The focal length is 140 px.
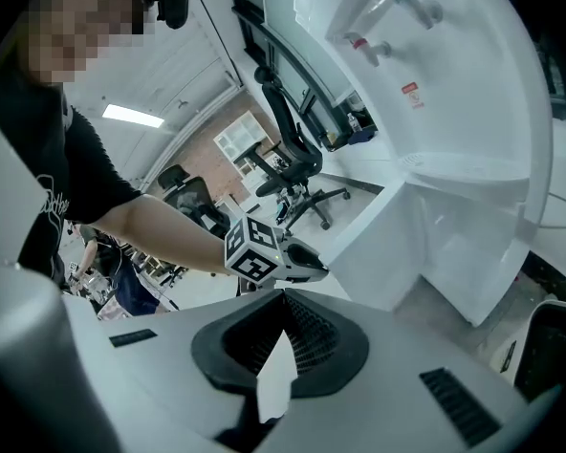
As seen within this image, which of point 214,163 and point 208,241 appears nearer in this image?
point 208,241

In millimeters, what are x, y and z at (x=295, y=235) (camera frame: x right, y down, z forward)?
(111, 79, 1243)

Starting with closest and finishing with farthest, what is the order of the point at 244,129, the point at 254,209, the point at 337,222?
the point at 337,222 → the point at 244,129 → the point at 254,209

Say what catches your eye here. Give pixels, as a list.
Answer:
- door (385,253)
- dispenser (457,118)

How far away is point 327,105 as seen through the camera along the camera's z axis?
112.7 cm

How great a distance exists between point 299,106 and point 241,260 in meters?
2.48

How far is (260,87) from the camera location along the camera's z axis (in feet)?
5.37

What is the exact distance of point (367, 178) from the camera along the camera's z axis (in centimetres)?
94.8

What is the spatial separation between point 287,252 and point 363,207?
90.6 centimetres

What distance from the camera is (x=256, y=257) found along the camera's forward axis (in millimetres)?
191

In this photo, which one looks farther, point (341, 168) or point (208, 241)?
point (341, 168)

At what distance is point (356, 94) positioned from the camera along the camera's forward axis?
2.931ft

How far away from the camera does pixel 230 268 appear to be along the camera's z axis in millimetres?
202

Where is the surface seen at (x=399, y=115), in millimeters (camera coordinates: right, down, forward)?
(211, -198, 174)

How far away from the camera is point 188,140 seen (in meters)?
2.75

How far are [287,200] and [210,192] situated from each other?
2.55 m

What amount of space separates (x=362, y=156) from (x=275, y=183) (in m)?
0.64

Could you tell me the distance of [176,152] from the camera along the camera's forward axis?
2824 mm
